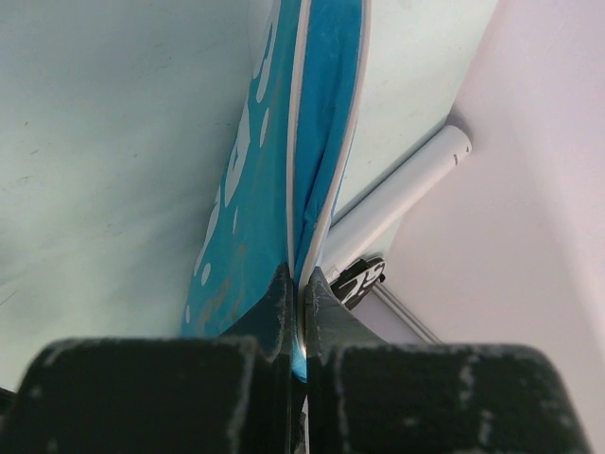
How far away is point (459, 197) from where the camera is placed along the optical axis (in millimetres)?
728

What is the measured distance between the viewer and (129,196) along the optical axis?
300mm

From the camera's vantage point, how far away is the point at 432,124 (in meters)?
0.62

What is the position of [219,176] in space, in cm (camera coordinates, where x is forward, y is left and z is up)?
(35.5, 8.3, 5.2)

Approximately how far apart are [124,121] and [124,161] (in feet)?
0.11

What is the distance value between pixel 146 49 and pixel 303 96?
0.15m

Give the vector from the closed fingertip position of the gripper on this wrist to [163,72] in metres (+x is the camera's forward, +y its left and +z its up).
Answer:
(0.100, 0.095, 0.125)

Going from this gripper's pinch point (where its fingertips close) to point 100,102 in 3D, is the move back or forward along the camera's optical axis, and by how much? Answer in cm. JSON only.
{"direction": "forward", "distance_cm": 8.6}

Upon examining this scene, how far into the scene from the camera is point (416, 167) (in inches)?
24.35

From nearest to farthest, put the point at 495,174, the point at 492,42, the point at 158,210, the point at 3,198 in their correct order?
the point at 3,198 → the point at 158,210 → the point at 492,42 → the point at 495,174

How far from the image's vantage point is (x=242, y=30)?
0.27 m

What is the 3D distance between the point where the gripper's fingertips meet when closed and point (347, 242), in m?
0.45

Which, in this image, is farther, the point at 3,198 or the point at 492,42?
the point at 492,42

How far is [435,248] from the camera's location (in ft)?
2.83

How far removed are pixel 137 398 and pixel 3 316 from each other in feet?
1.17

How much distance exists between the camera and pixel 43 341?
1.136 feet

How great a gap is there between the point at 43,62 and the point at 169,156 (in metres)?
0.11

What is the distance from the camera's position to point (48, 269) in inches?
11.59

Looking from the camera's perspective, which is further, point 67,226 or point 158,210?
point 158,210

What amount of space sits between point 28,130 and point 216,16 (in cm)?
13.8

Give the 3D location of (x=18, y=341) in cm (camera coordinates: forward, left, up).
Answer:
(32.5, 25.6, -9.9)

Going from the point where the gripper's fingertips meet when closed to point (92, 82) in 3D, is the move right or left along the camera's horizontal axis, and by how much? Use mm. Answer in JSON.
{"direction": "left", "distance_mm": 129}

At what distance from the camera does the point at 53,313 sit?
1.083ft

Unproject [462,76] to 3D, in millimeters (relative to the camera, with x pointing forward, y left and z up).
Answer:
(575, -246, 241)

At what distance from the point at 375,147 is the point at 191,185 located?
29.7 centimetres

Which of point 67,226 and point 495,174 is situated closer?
point 67,226

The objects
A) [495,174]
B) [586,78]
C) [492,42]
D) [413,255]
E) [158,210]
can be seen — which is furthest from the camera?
[413,255]
